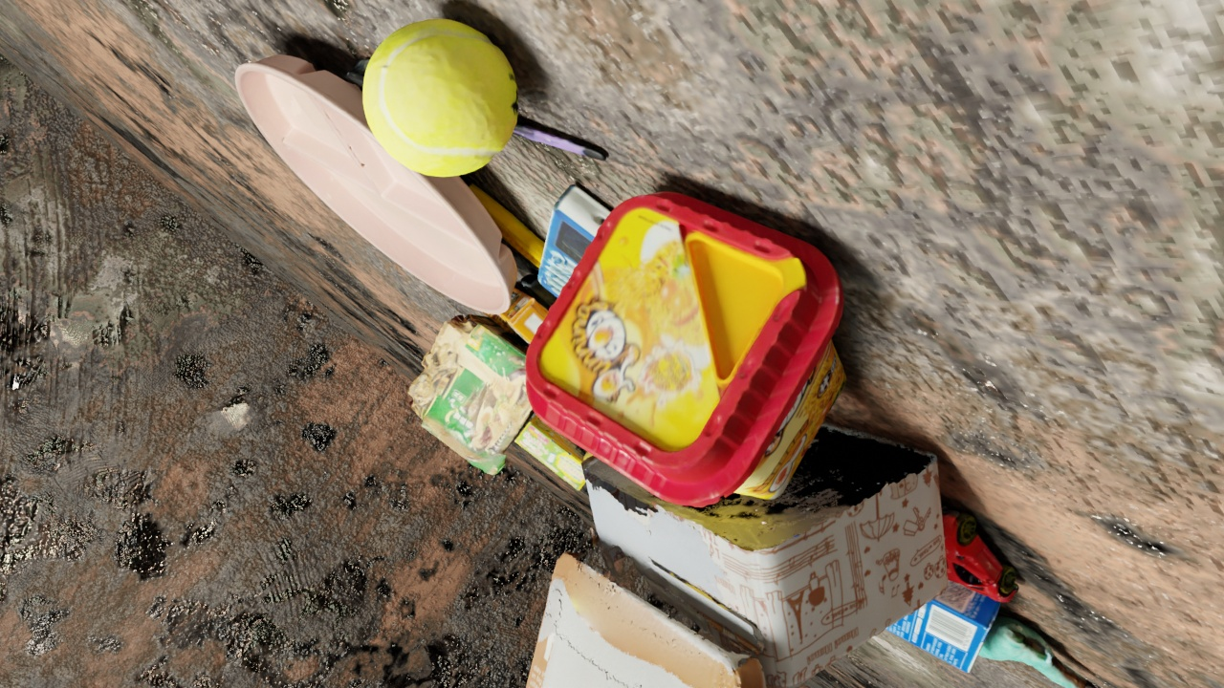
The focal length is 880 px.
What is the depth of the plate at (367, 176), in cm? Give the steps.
Endpoints: (237, 68), (509, 306)
True size ≈ 24.5 cm
Size in pixels = √((509 − 237)² + (306 − 68)²) = 361 px
Depth = focal length × true size / size in pixels = 880 × 24.5 / 361 = 59.7 cm
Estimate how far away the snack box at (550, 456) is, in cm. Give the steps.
Endpoints: (519, 432), (585, 483)
True size ≈ 9.3 cm
Size in pixels = √((585 − 519)² + (483 − 432)²) = 83 px
Depth = focal length × true size / size in pixels = 880 × 9.3 / 83 = 98.6 cm
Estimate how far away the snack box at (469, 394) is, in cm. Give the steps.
Endpoints: (504, 329), (441, 441)
True size ≈ 12.3 cm
Size in pixels = √((504 − 441)² + (441 − 329)²) = 129 px
Depth = focal length × true size / size in pixels = 880 × 12.3 / 129 = 83.9 cm
